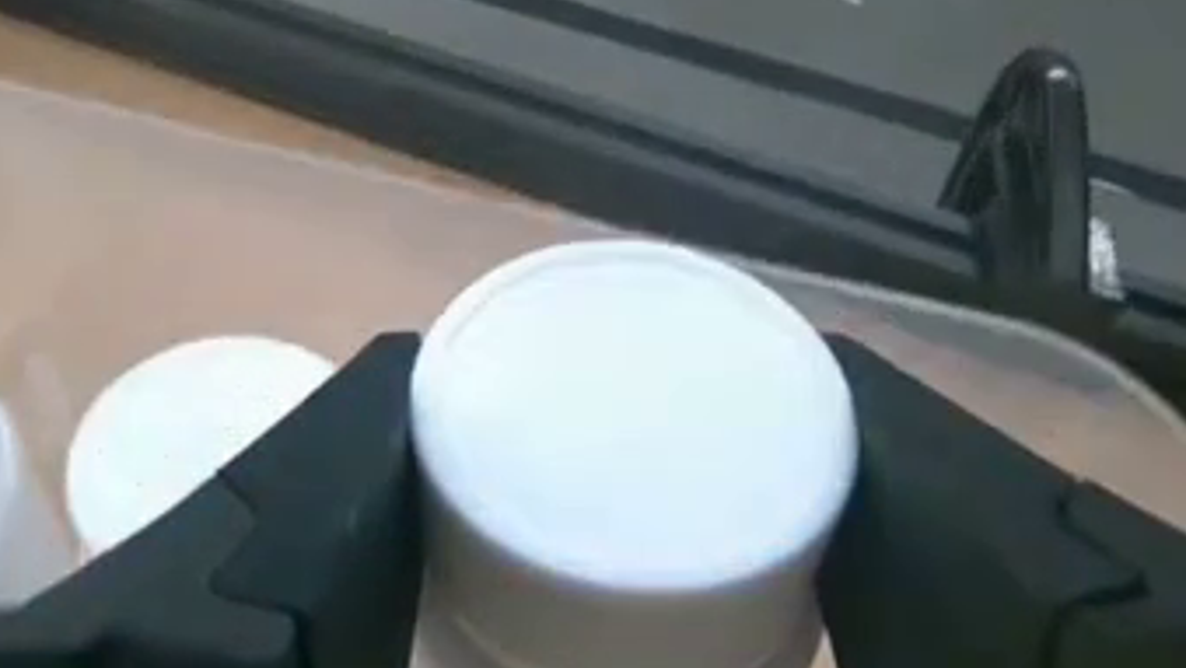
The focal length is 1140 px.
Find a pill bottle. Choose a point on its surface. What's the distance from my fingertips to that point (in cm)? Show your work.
Where the fingertips would meet: pixel (610, 411), depth ≈ 10.9 cm
Pill bottle: pixel (634, 463), depth ≈ 8.6 cm
Forward = object depth - fingertip depth = 8.6 - 10.9 = -2.3 cm
Right of the fingertips ≈ 0.0 cm
Down from the fingertips ≈ 0.0 cm
Distance = √(forward² + right² + down²) = √((-2.3)² + 0.0² + 0.0²) = 2.3 cm
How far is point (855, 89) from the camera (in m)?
1.754
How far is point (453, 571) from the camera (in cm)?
8.6
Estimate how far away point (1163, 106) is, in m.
1.776
